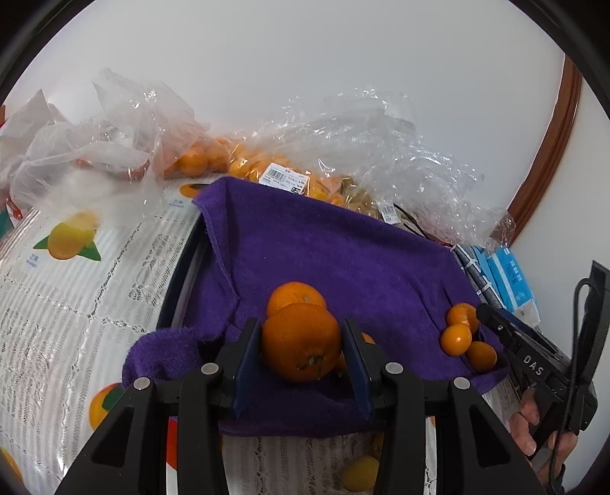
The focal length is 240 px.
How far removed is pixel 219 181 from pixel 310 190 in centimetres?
12.3

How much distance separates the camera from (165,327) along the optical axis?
103 mm

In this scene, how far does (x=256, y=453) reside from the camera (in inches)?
3.89

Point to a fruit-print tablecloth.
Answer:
(76,286)

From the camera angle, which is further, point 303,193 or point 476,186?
point 476,186

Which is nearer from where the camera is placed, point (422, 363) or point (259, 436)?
point (259, 436)

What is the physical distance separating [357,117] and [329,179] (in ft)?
0.435

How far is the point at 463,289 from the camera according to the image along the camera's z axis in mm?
259

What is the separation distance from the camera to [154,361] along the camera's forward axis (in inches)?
3.29

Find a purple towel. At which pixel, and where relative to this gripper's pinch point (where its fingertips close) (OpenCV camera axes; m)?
(336, 259), offset (0.036, -0.040, 0.109)

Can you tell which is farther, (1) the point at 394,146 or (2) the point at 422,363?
(1) the point at 394,146

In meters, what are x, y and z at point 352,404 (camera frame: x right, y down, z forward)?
(0.027, 0.074, 0.105)

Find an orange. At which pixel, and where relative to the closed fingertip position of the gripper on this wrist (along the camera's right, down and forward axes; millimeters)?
(300, 347), offset (0, 2, -31)

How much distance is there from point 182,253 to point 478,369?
0.972 feet

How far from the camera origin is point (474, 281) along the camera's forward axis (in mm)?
268

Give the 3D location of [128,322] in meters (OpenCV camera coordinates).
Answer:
(-0.114, 0.039, 0.121)

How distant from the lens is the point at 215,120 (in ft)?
1.000

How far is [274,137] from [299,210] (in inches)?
5.79

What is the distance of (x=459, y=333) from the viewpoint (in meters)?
0.184

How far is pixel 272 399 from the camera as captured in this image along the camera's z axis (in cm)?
9.5
